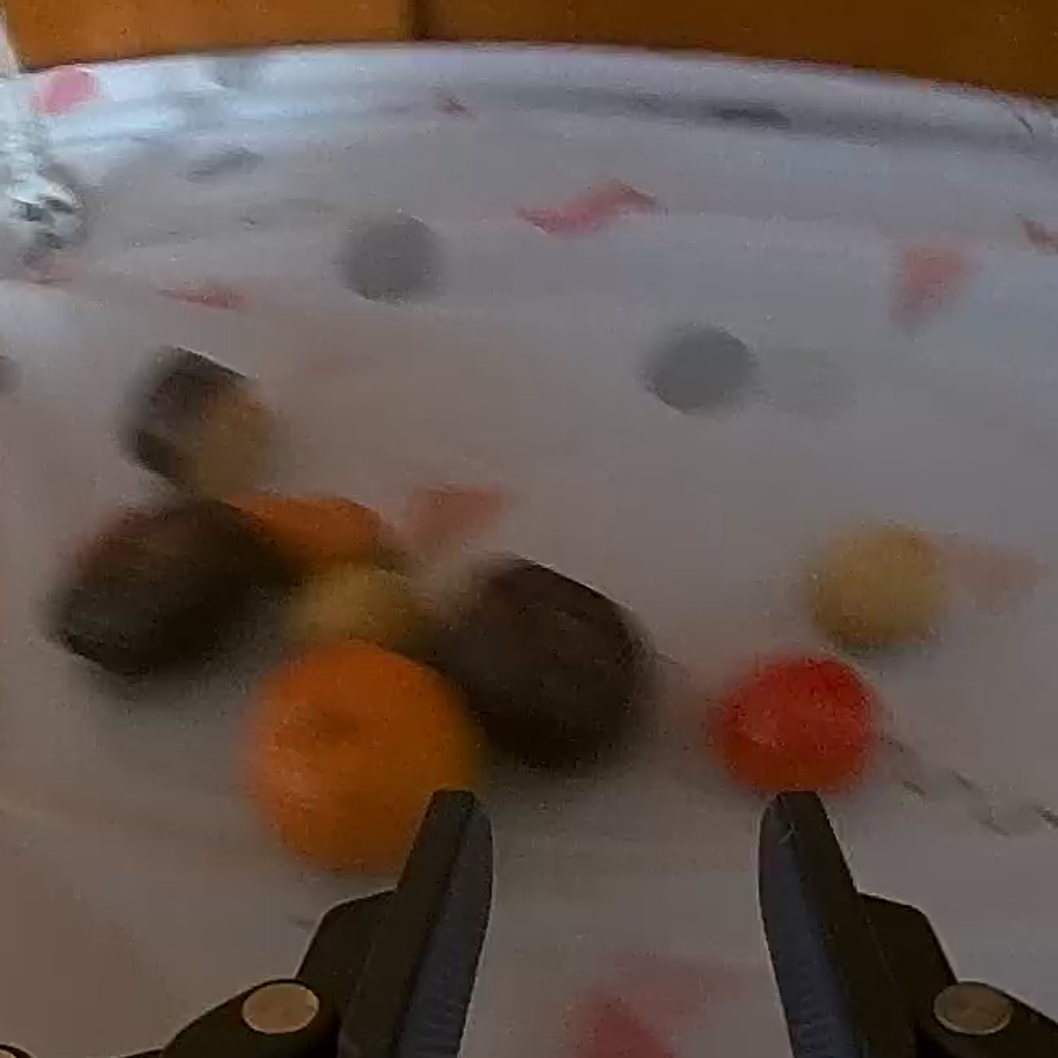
(1) Measured side to side, is the small yellow ball-shaped fruit at (874, 585) larger than 0.01 metres?
1) Yes 2) No
Solution: 1
(2) What's the depth to the small red tomato at (803, 718)?
1) 0.178 metres 2) 0.108 metres
Solution: 1
